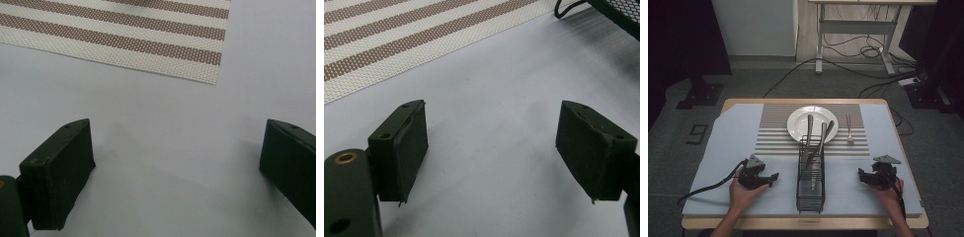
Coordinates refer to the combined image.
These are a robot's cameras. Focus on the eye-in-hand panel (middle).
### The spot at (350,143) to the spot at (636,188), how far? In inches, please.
4.7 inches

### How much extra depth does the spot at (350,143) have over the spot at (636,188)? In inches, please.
1.5 inches

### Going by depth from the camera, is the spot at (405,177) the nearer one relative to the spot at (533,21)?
Yes

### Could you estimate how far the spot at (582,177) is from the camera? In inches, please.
3.3 inches

